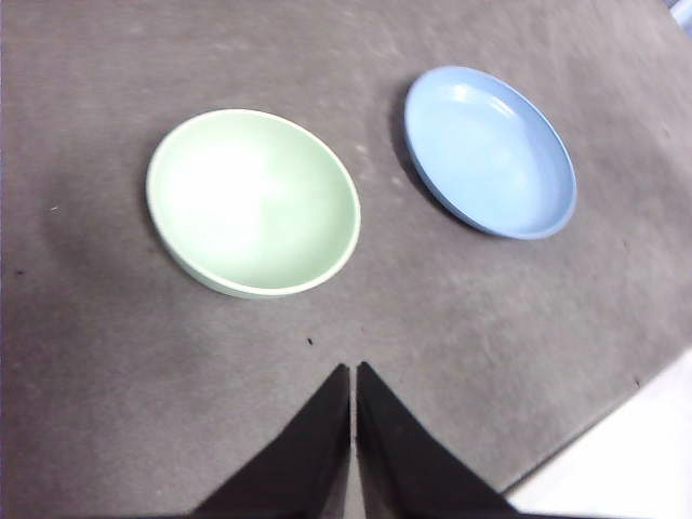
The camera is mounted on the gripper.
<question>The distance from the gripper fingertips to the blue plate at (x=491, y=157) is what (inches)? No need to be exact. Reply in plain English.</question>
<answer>That's about 17 in.</answer>
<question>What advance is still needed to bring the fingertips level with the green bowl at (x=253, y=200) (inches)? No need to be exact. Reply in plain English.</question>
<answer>The green bowl is 10 in ahead.</answer>
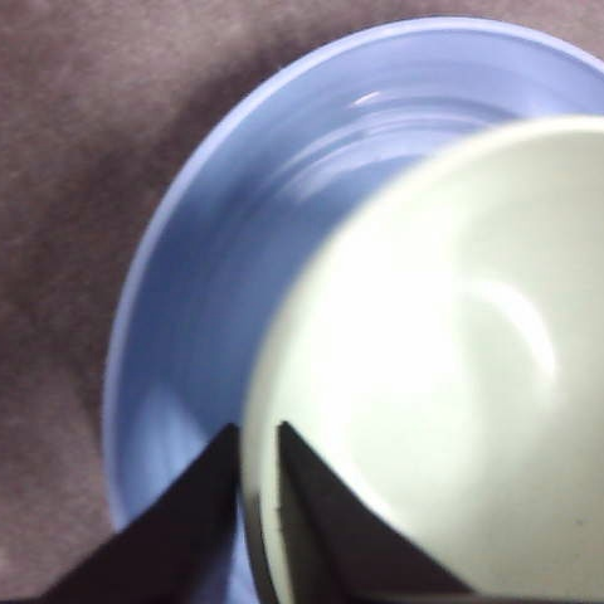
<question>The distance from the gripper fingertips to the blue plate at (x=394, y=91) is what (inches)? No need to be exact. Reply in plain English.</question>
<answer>That's about 4 in.</answer>
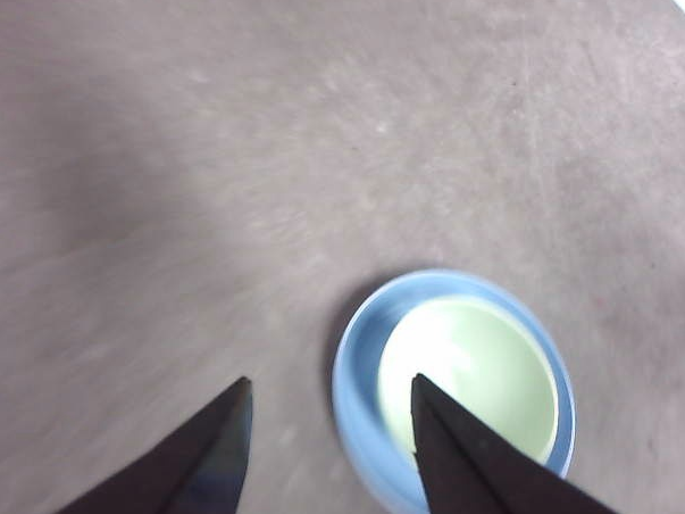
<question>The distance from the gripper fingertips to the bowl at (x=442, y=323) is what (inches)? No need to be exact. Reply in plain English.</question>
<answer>That's about 12 in.</answer>
